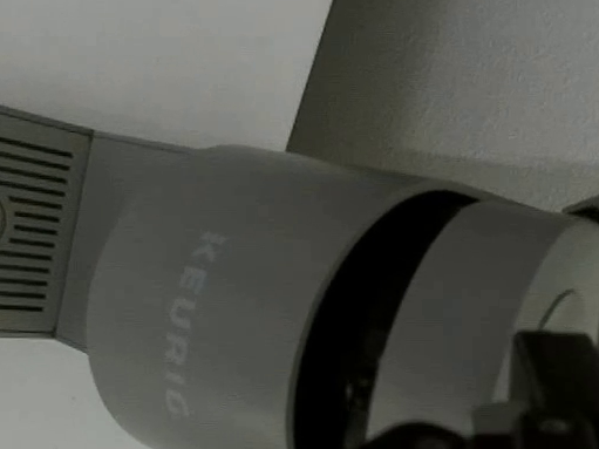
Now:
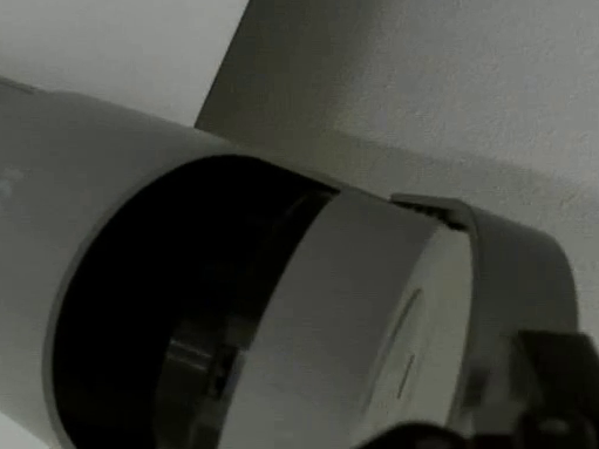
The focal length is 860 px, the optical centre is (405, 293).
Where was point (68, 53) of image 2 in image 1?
[165, 103]
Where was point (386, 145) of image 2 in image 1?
[457, 157]
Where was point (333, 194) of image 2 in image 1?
moved
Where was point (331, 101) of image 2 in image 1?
[394, 119]
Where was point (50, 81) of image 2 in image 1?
[151, 133]
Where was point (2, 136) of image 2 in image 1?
[190, 200]
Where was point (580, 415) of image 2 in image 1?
on the gripper
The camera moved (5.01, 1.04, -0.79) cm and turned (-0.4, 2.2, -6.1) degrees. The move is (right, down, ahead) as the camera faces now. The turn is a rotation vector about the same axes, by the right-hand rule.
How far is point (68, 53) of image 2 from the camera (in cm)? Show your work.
Match in image 1: (165, 103)
Lens distortion: small
With the camera's turn undone = (165, 103) rotated by (0.4, -2.2, 6.1) degrees = (151, 68)
Disparity in x = 151 - 68 = 83 px
Pixels from centre = 151 - 405 = -254 px
Depth = (focal length * move right - pixels from centre * move ahead) / disparity = (860 * 5.01 - (-254) * (-0.79)) / 83 = (4308.6 - 200.66) / 83 = 4107.94 / 83 = 49.5 cm
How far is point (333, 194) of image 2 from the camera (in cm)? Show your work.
Match in image 1: it moved, so can't triangulate
Estimated depth ≈ 23.6 cm
